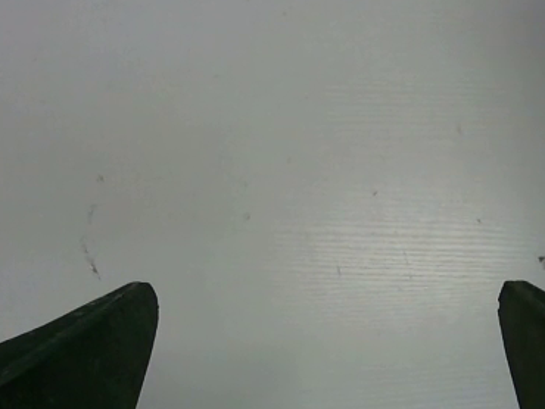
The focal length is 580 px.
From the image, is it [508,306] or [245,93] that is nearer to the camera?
[508,306]

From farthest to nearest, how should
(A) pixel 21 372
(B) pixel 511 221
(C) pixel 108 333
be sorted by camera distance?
1. (B) pixel 511 221
2. (C) pixel 108 333
3. (A) pixel 21 372

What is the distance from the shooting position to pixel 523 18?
0.419m

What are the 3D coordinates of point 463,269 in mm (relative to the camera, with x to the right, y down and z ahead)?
(130, 44, 377)

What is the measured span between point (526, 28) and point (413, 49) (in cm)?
9.4

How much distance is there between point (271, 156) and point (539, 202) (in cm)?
19.3

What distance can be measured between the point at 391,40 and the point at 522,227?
162 mm

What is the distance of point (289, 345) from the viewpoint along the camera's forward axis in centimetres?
36.0

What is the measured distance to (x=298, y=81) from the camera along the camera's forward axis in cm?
39.4

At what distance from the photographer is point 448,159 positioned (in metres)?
0.392

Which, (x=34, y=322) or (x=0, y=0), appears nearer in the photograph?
(x=34, y=322)

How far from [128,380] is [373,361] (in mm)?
253

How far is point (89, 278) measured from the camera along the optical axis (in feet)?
1.180

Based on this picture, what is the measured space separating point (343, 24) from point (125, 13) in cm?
14.5

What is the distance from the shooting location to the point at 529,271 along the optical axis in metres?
0.381

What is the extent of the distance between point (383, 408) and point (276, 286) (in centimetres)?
10.4

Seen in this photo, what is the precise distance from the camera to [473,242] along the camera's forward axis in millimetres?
382

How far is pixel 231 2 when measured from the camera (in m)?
0.403

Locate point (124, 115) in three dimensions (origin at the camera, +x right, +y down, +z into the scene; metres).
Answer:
(-0.092, -0.056, 0.381)

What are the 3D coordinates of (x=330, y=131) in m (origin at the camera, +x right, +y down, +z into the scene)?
(0.040, -0.049, 0.389)

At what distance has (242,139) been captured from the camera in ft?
1.259

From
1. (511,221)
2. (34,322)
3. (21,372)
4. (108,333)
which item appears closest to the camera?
(21,372)

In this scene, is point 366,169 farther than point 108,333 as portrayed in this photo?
Yes
